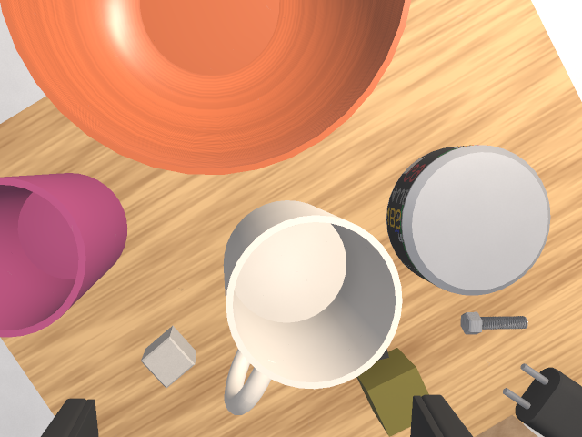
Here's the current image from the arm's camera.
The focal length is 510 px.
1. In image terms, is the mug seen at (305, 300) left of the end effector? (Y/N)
N
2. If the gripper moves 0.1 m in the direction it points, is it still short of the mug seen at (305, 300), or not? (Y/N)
Y
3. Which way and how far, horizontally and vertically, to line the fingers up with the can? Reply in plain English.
The lateral and vertical move bringing the gripper in line with the can is 0.120 m to the right and 0.032 m up.
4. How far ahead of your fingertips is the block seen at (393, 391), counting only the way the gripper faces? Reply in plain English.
Along the tool axis, the block seen at (393, 391) sits beyond the tool tip by 0.123 m.
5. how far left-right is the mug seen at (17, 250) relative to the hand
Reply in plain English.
Measured left/right from the fingertips, the mug seen at (17, 250) sits 0.135 m to the left.
